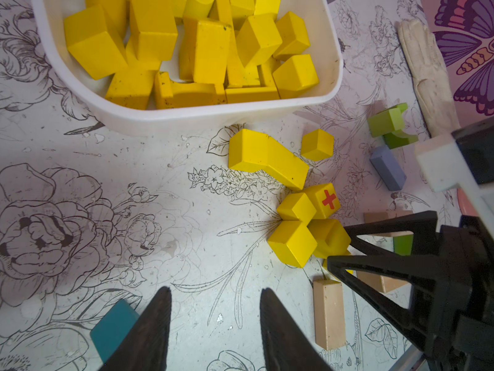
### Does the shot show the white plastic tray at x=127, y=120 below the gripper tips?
nope

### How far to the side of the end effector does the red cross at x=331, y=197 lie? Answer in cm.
12 cm right

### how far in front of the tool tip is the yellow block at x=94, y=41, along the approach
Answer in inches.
4 in

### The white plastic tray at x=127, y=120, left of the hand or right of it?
left

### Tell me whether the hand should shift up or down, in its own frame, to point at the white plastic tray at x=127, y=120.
up

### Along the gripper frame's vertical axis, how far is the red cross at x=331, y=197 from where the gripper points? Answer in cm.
3 cm down

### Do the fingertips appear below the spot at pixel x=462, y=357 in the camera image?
nope

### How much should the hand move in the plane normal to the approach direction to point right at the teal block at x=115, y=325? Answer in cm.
7 cm left, then 7 cm down

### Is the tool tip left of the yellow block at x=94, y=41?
nope

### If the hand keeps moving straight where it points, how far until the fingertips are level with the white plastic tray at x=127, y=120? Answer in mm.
60 mm

